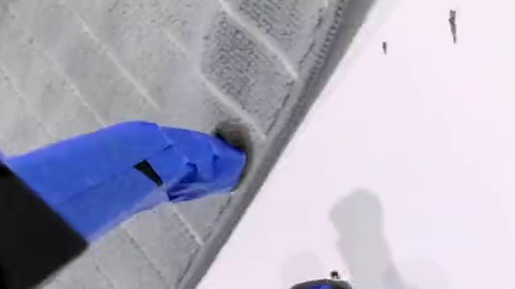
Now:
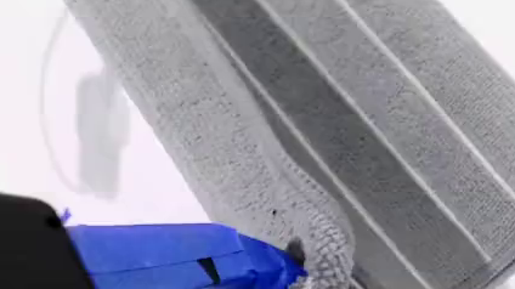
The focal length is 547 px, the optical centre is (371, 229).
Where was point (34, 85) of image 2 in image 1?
out of view
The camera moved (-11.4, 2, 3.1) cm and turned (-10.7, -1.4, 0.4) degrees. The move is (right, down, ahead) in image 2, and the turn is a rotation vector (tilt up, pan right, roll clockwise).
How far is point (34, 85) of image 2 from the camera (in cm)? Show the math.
Same point in image 1: out of view, so can't triangulate
Depth ≈ 31.4 cm
